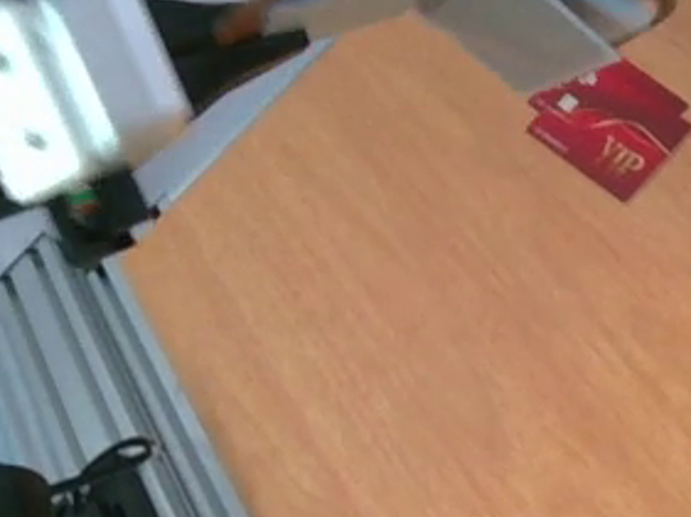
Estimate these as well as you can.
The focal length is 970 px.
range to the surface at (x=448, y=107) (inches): 23.2
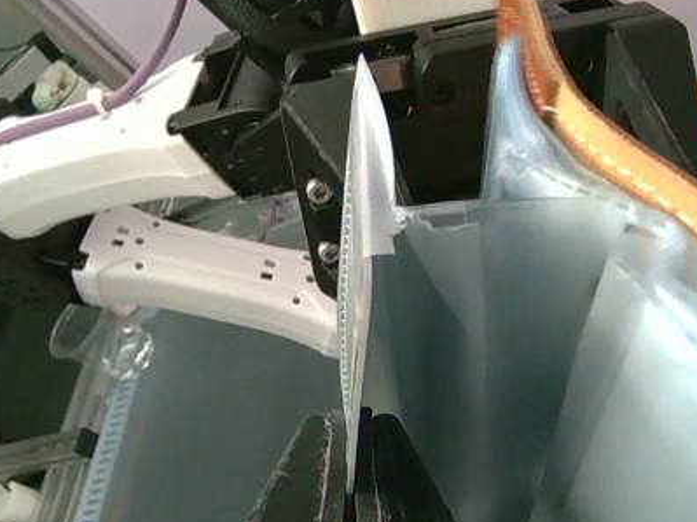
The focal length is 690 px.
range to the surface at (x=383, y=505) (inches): 2.8
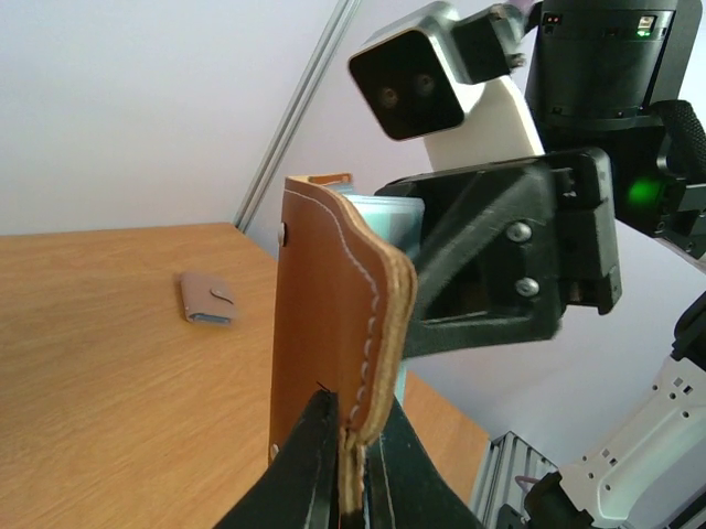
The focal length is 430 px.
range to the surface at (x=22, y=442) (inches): 15.0
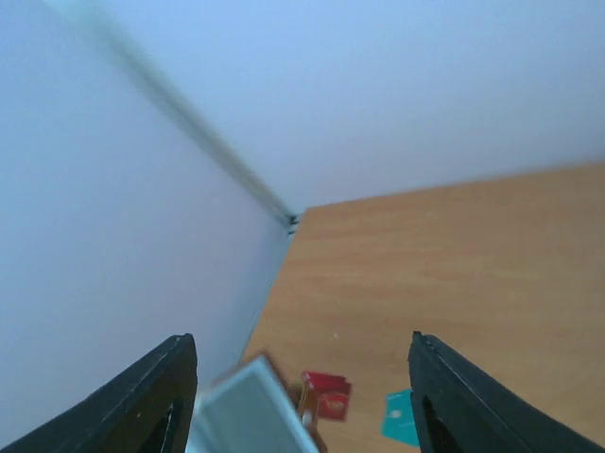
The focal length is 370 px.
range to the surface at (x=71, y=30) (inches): 24.0
